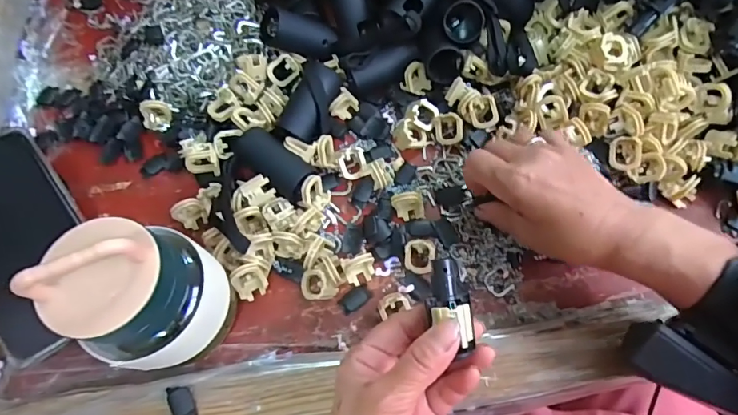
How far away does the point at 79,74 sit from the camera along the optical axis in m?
0.416

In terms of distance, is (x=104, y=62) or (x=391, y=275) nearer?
(x=391, y=275)

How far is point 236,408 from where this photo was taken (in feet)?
0.963

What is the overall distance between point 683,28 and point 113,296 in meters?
0.423

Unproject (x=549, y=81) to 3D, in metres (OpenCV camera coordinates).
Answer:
(0.145, -0.101, 0.355)

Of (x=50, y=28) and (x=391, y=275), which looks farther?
(x=50, y=28)

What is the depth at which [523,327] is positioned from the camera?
0.309 m

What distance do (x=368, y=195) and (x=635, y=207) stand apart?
184 mm

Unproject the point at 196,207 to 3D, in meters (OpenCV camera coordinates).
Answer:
(-0.129, -0.001, 0.350)

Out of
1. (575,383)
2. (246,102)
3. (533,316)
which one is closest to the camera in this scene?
(575,383)

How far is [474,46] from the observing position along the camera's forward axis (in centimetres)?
36.4

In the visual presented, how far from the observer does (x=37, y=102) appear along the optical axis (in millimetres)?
401

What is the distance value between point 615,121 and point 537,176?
12.4 cm

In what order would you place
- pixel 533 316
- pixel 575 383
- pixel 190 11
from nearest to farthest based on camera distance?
pixel 575 383, pixel 533 316, pixel 190 11

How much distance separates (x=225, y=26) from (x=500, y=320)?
0.336m

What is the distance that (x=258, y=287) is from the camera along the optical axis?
1.080 ft

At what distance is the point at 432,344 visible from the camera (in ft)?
0.753

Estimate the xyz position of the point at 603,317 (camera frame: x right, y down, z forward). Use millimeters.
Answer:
(160, 75, 306)

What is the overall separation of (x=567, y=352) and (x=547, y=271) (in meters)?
0.061

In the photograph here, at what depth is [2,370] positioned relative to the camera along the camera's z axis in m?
0.321

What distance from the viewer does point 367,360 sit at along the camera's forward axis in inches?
10.15

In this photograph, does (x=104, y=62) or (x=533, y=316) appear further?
(x=104, y=62)

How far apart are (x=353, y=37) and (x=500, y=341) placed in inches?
10.37
